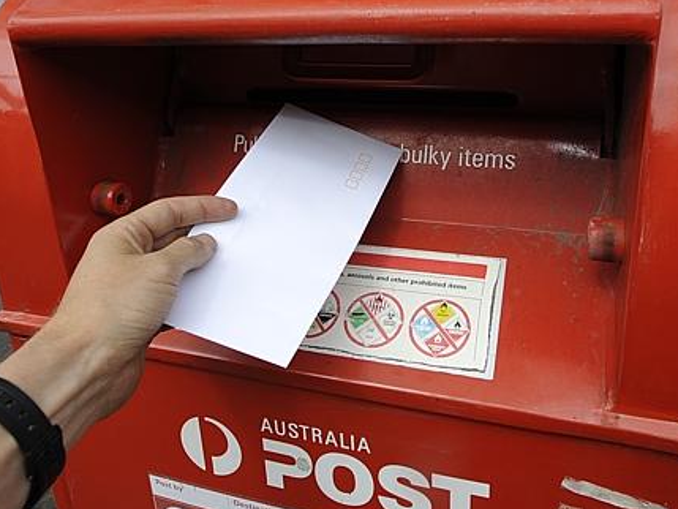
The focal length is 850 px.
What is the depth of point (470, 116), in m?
0.726
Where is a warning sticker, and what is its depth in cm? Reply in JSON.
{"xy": [416, 310], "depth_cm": 64.9}
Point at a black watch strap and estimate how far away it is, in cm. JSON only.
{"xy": [21, 429], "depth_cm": 53.4}
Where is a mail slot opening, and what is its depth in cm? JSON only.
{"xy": [419, 114], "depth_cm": 73.7}
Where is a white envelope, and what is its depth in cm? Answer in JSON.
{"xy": [283, 236], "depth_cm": 64.6}
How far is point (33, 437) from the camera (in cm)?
53.8
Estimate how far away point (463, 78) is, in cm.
71.2
